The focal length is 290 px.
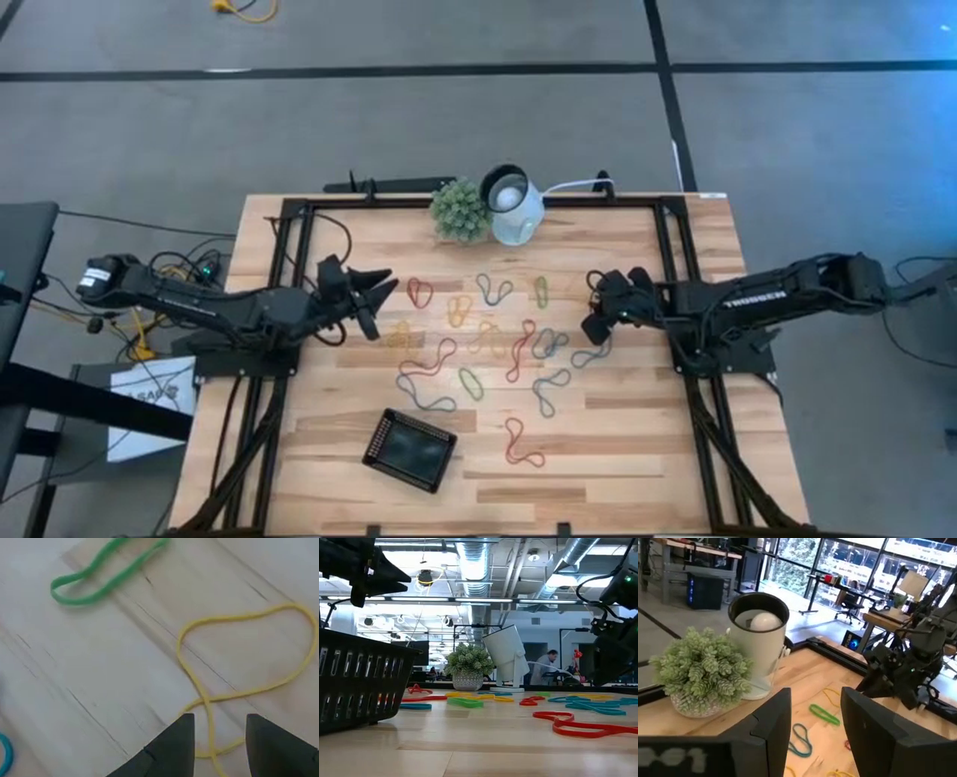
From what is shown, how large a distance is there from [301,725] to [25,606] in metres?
0.157

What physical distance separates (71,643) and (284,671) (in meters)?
0.110

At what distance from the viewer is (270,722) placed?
0.091 metres

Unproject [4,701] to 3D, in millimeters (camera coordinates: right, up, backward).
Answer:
(-75, -22, -149)

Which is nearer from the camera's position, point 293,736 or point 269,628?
point 293,736

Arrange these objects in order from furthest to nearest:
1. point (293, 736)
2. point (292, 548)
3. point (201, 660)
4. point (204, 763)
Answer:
point (292, 548)
point (201, 660)
point (204, 763)
point (293, 736)

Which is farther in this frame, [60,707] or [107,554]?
[107,554]

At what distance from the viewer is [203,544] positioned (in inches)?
6.90

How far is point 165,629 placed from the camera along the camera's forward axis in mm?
155

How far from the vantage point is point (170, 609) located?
16.0cm

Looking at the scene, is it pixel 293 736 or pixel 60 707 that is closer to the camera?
pixel 293 736

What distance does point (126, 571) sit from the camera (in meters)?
0.172

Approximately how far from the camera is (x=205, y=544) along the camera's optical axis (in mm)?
175

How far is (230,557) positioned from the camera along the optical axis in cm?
17.0

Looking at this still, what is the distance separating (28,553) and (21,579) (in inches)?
0.74

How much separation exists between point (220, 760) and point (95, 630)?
0.092 m

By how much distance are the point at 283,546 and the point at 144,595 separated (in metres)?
0.088

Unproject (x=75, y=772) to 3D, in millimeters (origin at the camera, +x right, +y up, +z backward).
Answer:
(-37, -51, -131)

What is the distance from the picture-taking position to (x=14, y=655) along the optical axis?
0.522 feet

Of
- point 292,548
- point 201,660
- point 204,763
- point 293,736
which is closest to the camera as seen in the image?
point 293,736

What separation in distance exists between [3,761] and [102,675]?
0.058m

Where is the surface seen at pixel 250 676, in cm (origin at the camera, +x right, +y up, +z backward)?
(4.5, -0.9, -13.9)

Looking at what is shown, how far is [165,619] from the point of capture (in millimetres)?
157
